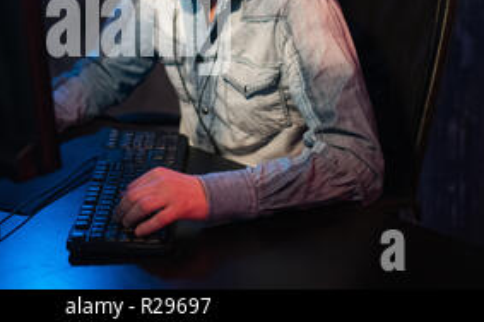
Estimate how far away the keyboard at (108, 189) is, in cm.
107.5
